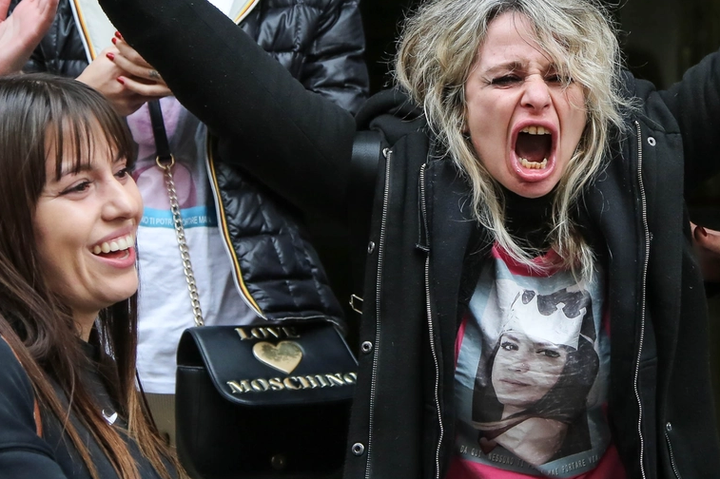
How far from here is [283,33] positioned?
2.74 meters

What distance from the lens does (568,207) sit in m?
2.31

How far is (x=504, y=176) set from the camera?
231 centimetres

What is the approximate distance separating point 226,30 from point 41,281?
62cm

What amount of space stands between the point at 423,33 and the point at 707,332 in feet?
2.18

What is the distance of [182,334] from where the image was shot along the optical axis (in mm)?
2478

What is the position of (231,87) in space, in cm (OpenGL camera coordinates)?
(-19, 23, -228)

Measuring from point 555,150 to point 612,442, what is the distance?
18.5 inches

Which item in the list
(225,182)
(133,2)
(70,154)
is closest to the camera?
(70,154)

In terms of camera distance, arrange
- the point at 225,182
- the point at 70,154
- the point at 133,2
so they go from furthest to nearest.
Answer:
the point at 225,182, the point at 133,2, the point at 70,154

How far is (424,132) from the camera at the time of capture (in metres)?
2.37

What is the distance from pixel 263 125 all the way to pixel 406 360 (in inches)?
16.4

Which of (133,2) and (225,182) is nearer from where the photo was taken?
(133,2)

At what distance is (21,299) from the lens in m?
1.77

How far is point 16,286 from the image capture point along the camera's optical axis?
177 cm

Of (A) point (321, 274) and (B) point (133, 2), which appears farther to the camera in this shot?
(A) point (321, 274)

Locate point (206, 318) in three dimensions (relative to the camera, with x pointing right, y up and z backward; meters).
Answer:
(-0.27, -0.14, -2.69)

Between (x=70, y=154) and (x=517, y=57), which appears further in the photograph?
(x=517, y=57)

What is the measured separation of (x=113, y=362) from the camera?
1996 millimetres

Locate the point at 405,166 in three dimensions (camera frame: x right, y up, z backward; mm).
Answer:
(71, 113, -2329)

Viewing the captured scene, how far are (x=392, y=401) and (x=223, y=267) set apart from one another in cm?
57

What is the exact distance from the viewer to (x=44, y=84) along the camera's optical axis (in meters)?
1.87

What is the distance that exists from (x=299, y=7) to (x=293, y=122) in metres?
0.50
